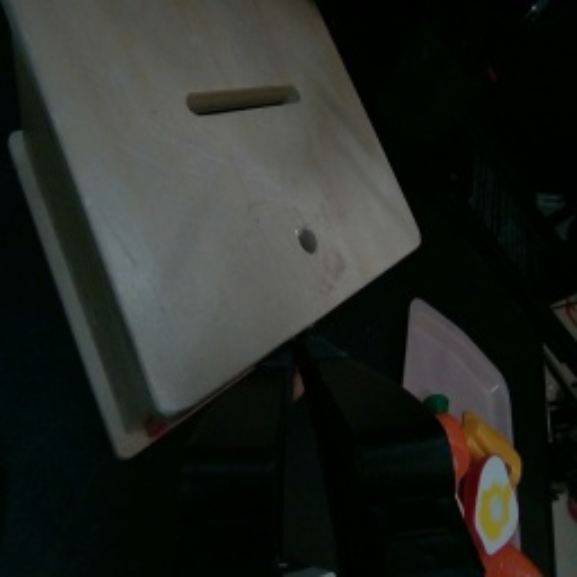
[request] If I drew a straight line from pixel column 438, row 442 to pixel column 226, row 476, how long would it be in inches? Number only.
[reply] 1.7
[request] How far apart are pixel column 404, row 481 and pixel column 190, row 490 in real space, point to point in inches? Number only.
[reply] 1.7
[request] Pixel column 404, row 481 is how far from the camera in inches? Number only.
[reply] 2.8
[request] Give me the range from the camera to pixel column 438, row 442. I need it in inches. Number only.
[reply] 2.8
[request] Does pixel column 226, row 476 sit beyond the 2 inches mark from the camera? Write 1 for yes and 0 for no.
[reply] 1
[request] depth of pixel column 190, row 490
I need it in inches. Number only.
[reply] 2.7
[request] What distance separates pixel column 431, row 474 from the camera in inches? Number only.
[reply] 2.8
